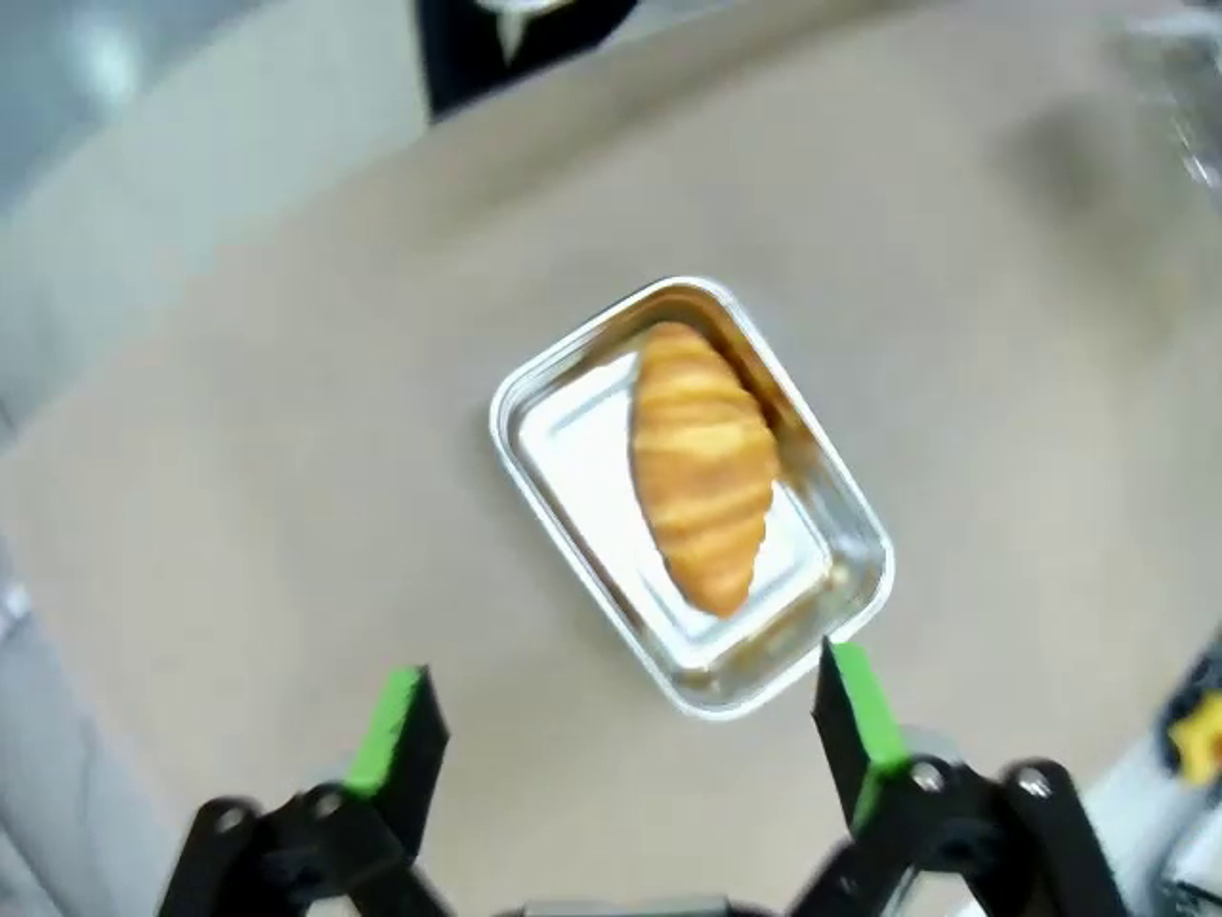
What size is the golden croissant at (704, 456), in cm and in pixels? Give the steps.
Physical size ~ 13.1 cm
Edge pixels: (704, 339), (704, 608)
Size in pixels = 608 - 339 = 269 px
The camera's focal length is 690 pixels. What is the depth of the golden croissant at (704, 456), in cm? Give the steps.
Depth = focal length * physical size / size in pixels = 690 * 13.1 / 269 = 33.6 cm
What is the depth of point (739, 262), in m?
0.366
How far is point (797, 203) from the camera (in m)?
0.373
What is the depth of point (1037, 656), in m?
0.375
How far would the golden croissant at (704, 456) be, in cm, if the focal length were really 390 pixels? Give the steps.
Depth = focal length * physical size / size in pixels = 390 * 13.1 / 269 = 19.0 cm
